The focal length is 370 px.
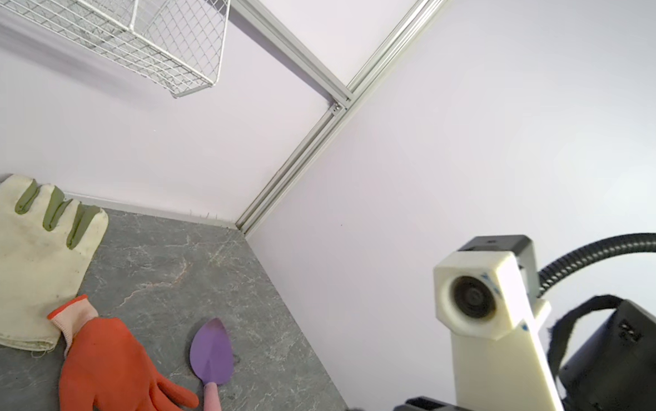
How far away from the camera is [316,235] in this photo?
86.9cm

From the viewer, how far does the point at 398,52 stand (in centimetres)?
83.6

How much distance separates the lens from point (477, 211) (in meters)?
0.73

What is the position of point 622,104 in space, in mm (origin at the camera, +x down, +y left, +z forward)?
(-162, -511, 647)

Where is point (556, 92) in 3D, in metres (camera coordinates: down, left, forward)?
(-0.194, -0.424, 0.696)

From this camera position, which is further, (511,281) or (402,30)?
(402,30)

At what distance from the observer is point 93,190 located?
639 millimetres

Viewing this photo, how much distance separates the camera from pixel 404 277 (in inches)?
30.15

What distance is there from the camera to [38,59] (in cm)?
48.0

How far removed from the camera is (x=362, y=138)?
857 mm

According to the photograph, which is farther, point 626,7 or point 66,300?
point 626,7

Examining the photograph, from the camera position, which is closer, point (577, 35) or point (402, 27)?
point (577, 35)

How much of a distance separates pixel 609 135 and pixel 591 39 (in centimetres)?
17.2

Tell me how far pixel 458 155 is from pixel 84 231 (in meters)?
0.66

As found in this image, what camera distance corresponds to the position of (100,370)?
0.40 m

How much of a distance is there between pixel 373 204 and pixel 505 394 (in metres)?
0.66

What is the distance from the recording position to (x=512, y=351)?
0.16m

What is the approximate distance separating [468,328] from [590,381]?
9.9 centimetres

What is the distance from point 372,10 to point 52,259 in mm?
663

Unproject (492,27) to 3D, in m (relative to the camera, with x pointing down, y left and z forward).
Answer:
(-0.334, -0.333, 0.766)

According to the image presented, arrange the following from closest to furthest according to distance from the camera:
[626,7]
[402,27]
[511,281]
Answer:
[511,281], [626,7], [402,27]

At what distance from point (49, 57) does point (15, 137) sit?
116mm

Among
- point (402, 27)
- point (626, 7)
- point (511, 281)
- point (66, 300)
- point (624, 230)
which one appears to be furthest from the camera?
point (402, 27)
